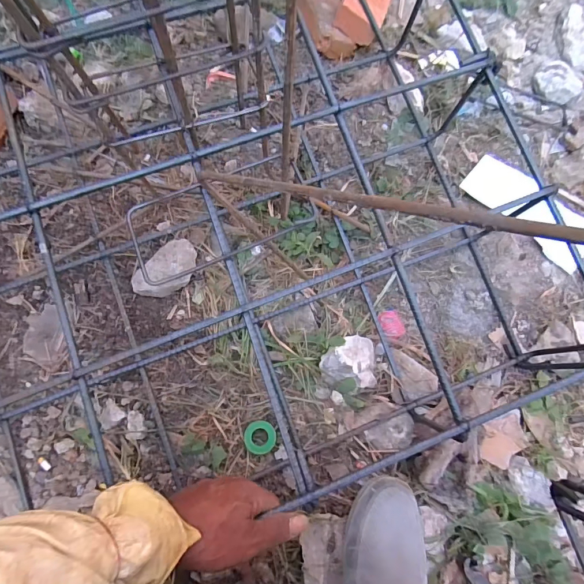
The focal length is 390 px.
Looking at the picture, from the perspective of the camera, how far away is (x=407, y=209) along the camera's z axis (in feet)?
0.807

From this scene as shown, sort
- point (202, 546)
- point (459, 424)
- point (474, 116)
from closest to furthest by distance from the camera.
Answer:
1. point (202, 546)
2. point (459, 424)
3. point (474, 116)

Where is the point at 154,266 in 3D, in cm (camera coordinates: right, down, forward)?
(-21.1, -4.0, 60.2)

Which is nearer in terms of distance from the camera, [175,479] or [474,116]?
[175,479]

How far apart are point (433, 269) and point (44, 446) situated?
643 mm

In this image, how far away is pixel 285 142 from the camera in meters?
0.417

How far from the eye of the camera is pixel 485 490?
0.544m

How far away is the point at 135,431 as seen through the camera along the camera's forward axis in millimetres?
559

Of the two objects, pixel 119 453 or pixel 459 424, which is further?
pixel 119 453

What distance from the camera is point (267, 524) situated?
357 millimetres

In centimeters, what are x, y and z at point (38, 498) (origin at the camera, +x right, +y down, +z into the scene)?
(-34.5, 28.1, 53.2)

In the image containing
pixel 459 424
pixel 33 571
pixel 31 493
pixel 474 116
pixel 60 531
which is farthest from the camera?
pixel 474 116

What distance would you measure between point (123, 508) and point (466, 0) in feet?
3.427

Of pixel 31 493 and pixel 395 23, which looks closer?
pixel 31 493

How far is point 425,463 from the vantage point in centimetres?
52.7

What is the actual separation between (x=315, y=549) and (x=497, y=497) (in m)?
0.261

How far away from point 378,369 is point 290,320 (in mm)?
157

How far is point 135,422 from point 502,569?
0.535 metres

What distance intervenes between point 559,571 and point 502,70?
0.856m

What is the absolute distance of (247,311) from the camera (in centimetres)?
41.7

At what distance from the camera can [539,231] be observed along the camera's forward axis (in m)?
0.201

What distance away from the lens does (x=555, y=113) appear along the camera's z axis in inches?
29.25

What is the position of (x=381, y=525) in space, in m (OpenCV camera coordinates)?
(0.106, 0.279, 0.466)
